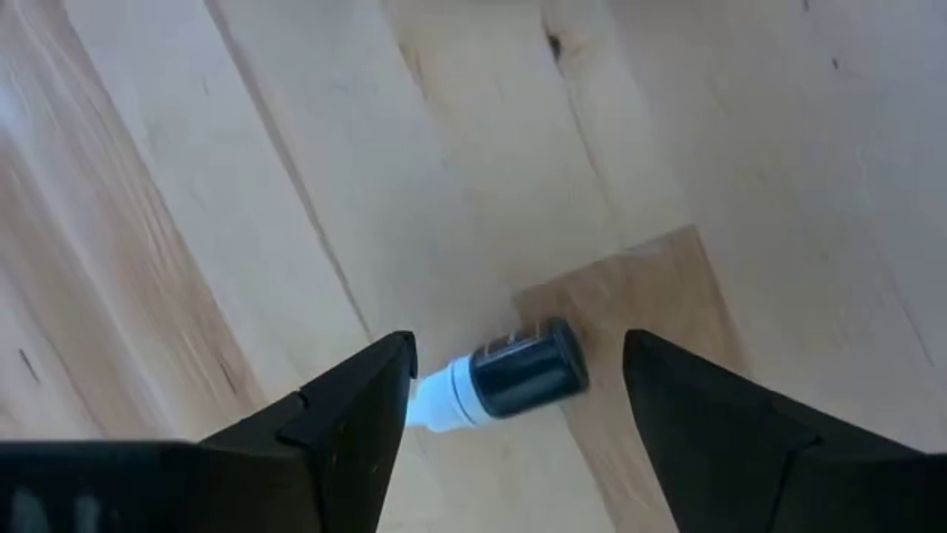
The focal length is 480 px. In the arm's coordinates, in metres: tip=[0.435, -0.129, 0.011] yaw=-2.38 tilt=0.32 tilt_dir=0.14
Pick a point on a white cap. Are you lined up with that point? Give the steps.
White cap: pixel (441, 400)
Where the gripper would land: (524, 347)
Error right in the image ~ -0.022 m
Error up in the image ~ -0.016 m
Image right, in the arm's axes = (cos(yaw), sin(yaw)) = (cos(-2.38), sin(-2.38)) = (-0.724, -0.690)
Image up, in the arm's axes = (-sin(yaw), cos(yaw)) = (0.690, -0.724)
Move = error right * image right + error up * image up = -0.022 * (-0.724, -0.690) + (-0.016) * (0.690, -0.724) = (0.005, 0.027) m
New position = tip + move = (0.435, -0.129) + (0.005, 0.027) = (0.440, -0.102) m
Length of the move = sqrt(0.005**2 + 0.027**2) = 0.027 m
Lined up (within 0.02 m)? 0.027 >= 0.02, so no
